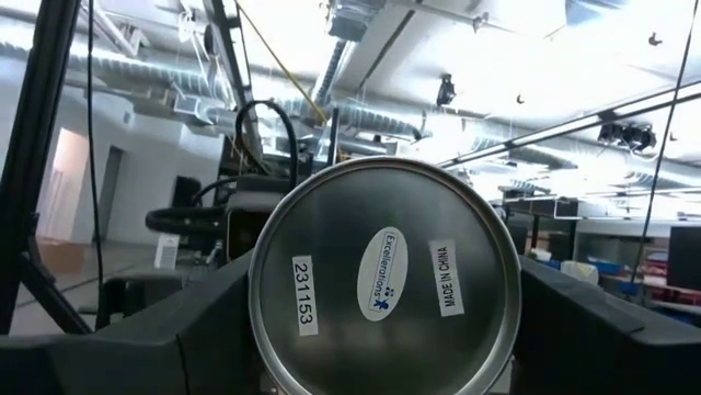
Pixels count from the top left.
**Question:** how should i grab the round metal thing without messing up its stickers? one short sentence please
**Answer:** hold it by the rim or sides and keep the gripper off the labels on its flat face.

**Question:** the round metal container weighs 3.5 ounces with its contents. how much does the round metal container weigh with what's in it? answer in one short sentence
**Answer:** it weighs 3.5 ounces with its contents.

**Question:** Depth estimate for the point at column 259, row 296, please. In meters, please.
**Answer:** Maybe 0.09 m.

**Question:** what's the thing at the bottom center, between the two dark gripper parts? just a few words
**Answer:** a round metal tin

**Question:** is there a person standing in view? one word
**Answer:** no

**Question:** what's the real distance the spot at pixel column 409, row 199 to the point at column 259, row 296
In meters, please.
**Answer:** 0.04 m or so.

